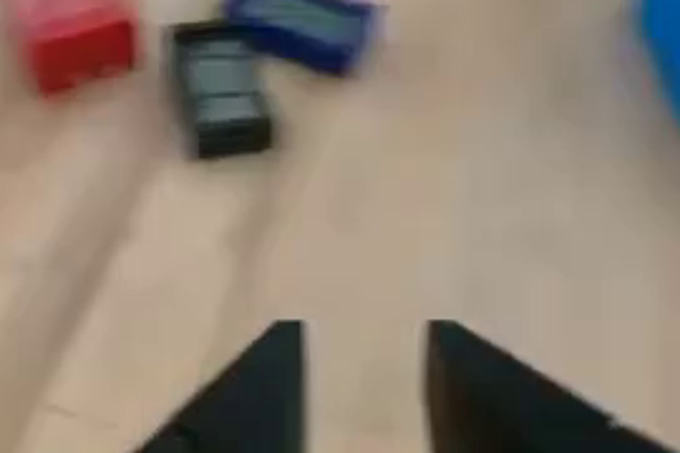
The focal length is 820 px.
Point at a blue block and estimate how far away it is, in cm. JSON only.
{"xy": [311, 23], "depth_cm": 34.4}
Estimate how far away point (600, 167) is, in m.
0.32
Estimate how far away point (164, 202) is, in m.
0.30
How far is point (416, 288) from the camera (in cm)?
28.5
